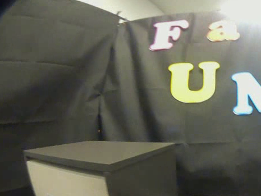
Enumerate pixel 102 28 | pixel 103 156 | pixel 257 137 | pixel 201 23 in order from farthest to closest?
pixel 102 28, pixel 201 23, pixel 257 137, pixel 103 156

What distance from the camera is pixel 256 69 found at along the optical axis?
95.8cm

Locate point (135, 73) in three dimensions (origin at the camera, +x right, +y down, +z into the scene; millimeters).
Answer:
(24, -192, 1302)

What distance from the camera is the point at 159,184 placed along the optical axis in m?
0.394

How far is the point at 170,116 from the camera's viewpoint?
1120mm

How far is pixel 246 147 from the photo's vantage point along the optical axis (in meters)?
0.830

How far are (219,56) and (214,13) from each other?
509mm

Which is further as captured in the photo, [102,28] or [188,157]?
[102,28]

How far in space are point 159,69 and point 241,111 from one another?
0.626 metres

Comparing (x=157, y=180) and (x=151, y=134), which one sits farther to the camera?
(x=151, y=134)

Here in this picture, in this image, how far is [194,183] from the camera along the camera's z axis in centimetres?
91.2

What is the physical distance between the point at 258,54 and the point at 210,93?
0.454m

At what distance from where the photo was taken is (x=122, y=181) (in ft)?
0.976

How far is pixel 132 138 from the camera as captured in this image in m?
1.151

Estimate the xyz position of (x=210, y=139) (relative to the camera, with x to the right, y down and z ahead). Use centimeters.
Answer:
(45.3, 26.7, 95.9)

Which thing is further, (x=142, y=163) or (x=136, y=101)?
(x=136, y=101)

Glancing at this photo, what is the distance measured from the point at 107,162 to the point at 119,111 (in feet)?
3.059

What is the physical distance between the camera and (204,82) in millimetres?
1111

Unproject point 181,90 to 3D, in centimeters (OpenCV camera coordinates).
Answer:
(31.9, -5.6, 115.3)

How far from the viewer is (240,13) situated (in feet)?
3.884

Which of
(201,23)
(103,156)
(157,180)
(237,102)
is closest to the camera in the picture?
(103,156)

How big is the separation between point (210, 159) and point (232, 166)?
5.20 inches

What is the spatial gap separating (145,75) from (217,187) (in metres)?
0.921
